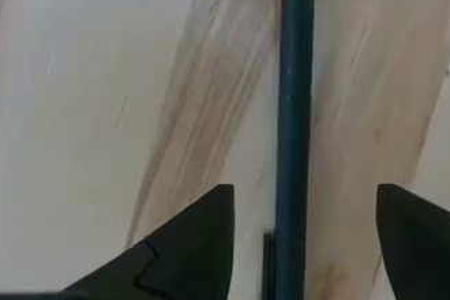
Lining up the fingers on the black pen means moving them 5mm left and 27mm down.
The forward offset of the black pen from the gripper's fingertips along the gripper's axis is 22mm.
